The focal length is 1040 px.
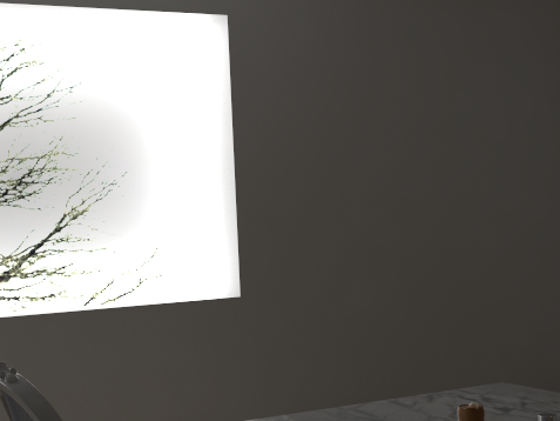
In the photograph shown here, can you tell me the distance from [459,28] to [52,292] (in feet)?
7.83

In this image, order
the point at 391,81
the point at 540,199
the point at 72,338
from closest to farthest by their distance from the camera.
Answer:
the point at 72,338 < the point at 391,81 < the point at 540,199

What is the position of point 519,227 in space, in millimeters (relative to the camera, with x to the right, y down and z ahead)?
(1249, 89, 5412)

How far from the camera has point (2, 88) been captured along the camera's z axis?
4.60m

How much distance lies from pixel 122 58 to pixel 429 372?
2118mm

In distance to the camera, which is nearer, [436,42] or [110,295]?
[110,295]

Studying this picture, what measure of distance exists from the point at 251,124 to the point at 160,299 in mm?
944

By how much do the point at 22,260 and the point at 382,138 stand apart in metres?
1.78

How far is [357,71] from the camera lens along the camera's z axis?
497 centimetres

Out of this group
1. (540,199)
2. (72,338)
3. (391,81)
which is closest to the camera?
(72,338)

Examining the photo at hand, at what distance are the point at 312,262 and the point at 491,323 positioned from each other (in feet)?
3.59

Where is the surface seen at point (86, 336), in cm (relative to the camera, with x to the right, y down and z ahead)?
(-80, 52, 433)

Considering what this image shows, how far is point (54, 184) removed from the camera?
185 inches

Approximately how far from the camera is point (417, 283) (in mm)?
5103

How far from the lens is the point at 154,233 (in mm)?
4912

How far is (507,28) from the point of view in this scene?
5402 mm

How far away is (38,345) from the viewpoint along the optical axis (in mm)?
4236

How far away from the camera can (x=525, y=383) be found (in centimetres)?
541

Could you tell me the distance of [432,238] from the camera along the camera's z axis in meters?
5.15

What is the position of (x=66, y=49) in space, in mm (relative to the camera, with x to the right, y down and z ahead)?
(-968, -726, 4739)

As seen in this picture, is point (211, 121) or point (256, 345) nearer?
point (256, 345)

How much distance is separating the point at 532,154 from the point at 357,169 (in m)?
1.09

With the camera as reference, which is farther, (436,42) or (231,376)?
(436,42)
